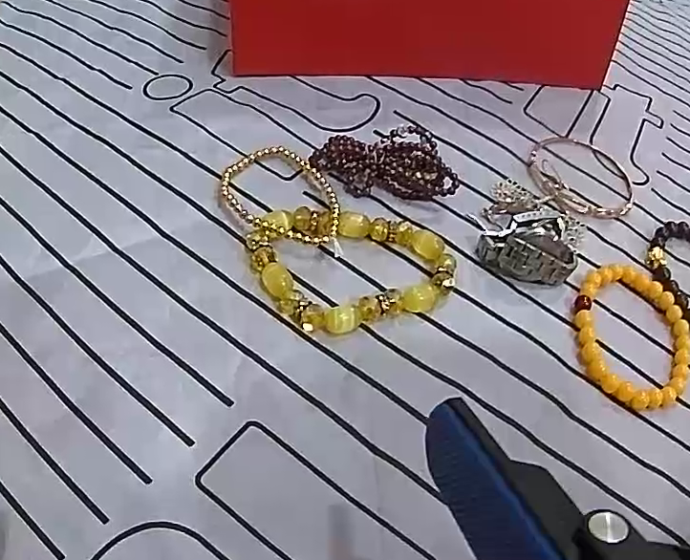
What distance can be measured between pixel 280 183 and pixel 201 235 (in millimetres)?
45

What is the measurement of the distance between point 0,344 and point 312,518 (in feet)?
0.418

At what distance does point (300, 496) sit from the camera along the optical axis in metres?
0.174

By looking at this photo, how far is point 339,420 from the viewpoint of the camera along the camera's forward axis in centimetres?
19.0

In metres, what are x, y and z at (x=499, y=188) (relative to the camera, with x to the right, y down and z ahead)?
(0.074, -0.041, 0.269)

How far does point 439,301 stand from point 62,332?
0.143 m

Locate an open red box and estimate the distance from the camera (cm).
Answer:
(420, 24), 28.5 cm

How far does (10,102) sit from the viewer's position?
0.265m

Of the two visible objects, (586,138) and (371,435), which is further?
(586,138)

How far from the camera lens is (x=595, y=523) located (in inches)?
3.14

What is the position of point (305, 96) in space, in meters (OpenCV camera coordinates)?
(-0.018, -0.094, 0.293)

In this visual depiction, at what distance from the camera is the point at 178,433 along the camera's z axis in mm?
181

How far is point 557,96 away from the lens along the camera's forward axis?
1.053 feet

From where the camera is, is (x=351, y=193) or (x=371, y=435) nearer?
(x=371, y=435)

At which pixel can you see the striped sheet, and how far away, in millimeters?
[95, 344], 195 millimeters

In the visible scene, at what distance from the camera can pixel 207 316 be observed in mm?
209

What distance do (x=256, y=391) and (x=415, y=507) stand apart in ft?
0.216

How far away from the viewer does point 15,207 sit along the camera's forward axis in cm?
22.5

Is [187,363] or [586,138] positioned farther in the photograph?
[586,138]
